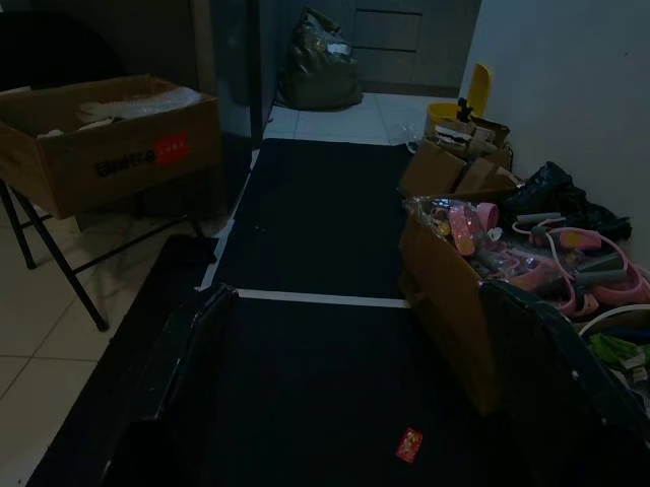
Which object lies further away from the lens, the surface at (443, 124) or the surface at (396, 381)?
The surface at (443, 124).
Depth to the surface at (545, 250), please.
96.3cm.
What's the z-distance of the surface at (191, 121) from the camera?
105.3cm.
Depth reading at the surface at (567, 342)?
7.8cm.
